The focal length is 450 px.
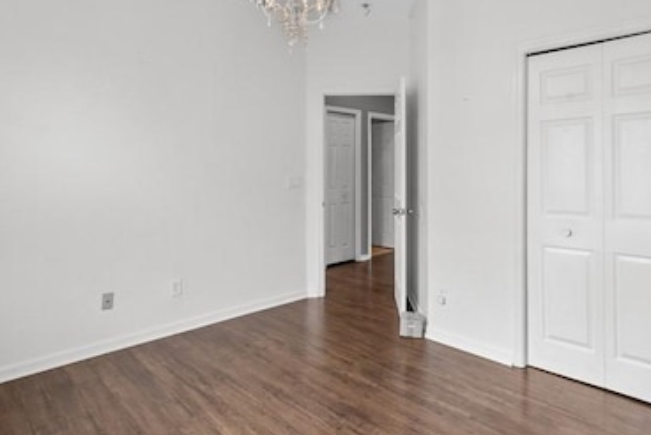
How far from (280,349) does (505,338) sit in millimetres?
1586

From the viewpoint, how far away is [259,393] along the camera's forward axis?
2771mm

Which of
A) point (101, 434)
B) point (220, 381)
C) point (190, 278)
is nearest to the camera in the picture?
point (101, 434)

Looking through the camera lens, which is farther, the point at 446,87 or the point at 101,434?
the point at 446,87

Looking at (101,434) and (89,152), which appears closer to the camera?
(101,434)

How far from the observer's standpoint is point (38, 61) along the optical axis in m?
2.95

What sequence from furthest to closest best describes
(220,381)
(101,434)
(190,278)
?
(190,278) > (220,381) > (101,434)

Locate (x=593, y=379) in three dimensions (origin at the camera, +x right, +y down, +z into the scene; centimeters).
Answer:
(163, 96, 272)

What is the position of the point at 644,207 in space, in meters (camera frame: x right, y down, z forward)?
(1.80, -0.06, 2.41)

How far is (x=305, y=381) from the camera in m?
2.91

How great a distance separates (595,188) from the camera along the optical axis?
2584 millimetres

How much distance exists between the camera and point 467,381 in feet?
9.36

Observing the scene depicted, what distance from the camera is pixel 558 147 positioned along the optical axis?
2.72 metres

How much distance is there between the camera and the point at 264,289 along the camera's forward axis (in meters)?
4.35

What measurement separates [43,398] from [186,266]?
1294mm

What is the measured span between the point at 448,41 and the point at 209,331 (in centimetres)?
297

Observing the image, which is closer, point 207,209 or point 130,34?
point 130,34

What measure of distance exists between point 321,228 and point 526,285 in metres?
2.17

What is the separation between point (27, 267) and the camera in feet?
10.0

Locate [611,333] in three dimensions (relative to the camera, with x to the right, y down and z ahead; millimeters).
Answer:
(1685, 667, 2610)

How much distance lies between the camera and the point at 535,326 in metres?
2.97

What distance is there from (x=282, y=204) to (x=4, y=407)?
249 cm

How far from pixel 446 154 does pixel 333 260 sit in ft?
10.7
